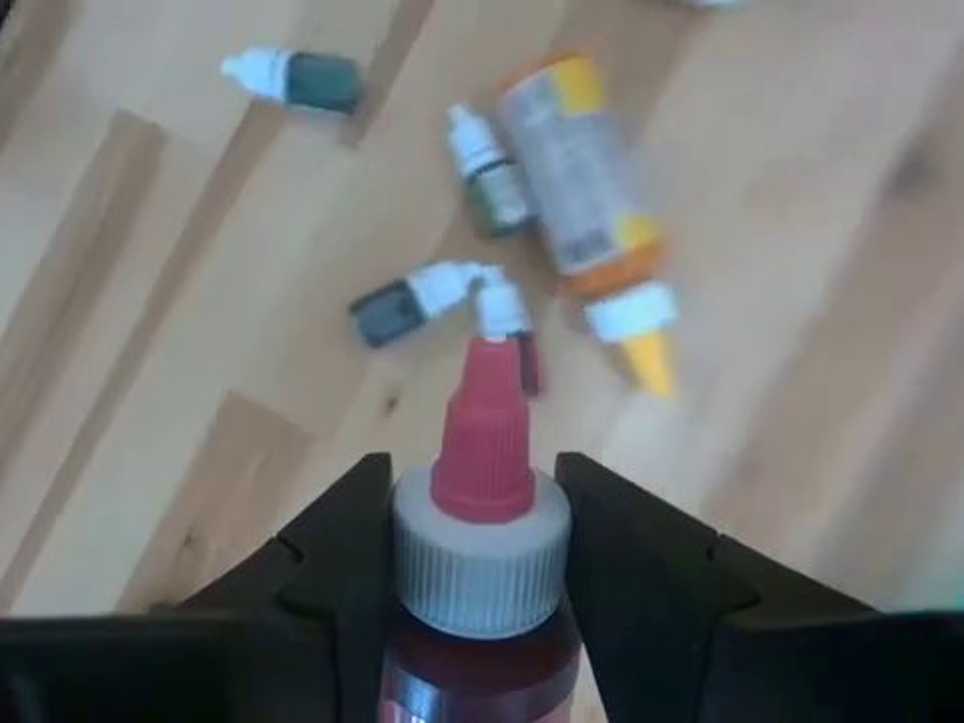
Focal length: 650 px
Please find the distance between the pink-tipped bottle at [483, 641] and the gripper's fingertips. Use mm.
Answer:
27 millimeters
